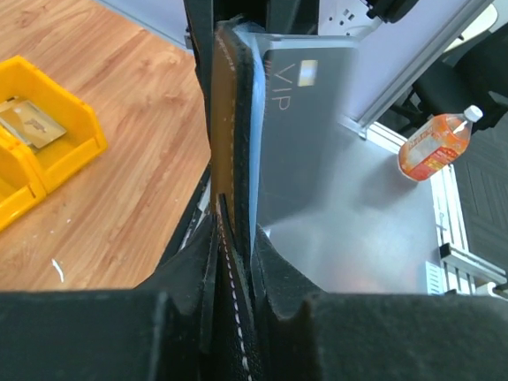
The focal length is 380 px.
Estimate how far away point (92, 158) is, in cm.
57.1
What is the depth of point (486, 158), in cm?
298.7
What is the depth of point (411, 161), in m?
0.88
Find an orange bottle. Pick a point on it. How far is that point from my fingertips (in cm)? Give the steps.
Where the fingertips would meet: at (234, 220), depth ≈ 14.9 cm
Orange bottle: at (436, 144), depth ≈ 82.3 cm
Ahead = object depth - fingertip depth = 82.3 - 14.9 = 67.4 cm
Right of the fingertips ≈ 43.6 cm
Down from the fingertips ≈ -8.0 cm
Distance = √(ahead² + right² + down²) = √(67.4² + 43.6² + (-8.0)²) = 80.7 cm
